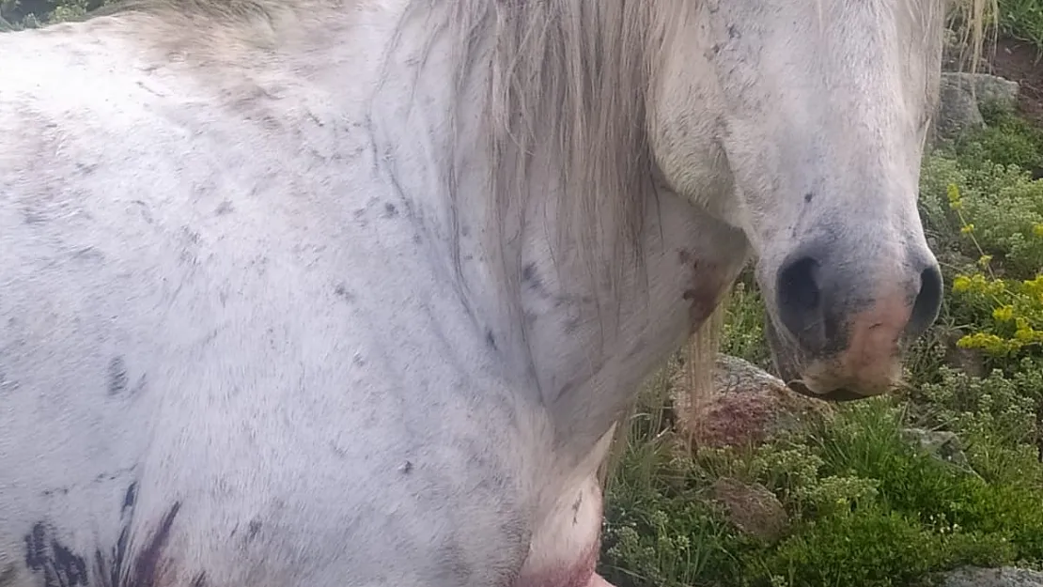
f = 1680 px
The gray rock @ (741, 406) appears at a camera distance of 2.87 m.
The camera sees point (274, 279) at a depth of 1.61 m.
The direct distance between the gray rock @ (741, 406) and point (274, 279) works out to 1.41 m.
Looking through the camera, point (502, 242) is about 1.67 m away.
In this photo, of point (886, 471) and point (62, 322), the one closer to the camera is point (62, 322).
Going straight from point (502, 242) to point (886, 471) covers 1.32 m.
